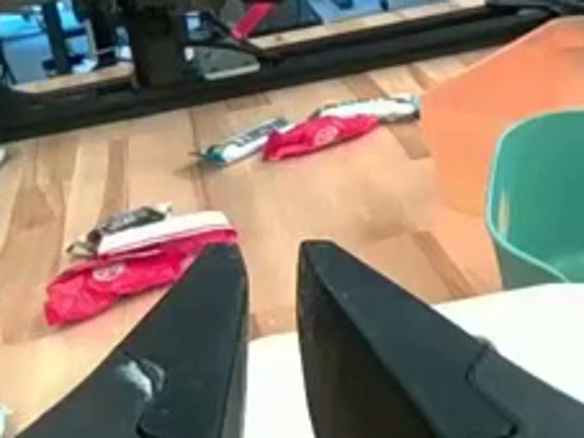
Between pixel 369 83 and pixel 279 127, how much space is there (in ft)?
0.390

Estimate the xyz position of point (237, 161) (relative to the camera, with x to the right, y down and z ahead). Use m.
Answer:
(-0.041, -0.044, 0.619)

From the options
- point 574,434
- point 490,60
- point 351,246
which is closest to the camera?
point 574,434

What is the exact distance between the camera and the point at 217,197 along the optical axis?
22.41 inches

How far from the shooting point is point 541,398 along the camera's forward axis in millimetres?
70

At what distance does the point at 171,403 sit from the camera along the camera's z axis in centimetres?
6.6

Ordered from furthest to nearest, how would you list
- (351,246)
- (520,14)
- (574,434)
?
1. (520,14)
2. (351,246)
3. (574,434)

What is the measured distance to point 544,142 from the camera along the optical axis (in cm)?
41.2

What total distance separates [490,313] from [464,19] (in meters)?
0.573

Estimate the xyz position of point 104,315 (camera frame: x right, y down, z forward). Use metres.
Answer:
(-0.102, 0.052, 0.452)

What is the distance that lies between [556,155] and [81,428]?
0.384 metres

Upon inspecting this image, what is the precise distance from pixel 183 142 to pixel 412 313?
59.3 cm

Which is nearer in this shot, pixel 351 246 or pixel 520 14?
pixel 351 246

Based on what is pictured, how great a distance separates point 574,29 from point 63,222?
377 mm

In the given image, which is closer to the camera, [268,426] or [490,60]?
[268,426]

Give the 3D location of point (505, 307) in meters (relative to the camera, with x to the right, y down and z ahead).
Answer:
(0.068, 0.028, 0.283)

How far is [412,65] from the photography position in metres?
0.756

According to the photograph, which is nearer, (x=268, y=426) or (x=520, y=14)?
(x=268, y=426)

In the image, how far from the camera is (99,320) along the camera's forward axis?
0.449 m

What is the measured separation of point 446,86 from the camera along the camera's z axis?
50.6 centimetres

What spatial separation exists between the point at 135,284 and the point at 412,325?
389 mm

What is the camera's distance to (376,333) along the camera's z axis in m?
0.080

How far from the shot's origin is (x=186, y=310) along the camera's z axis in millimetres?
84
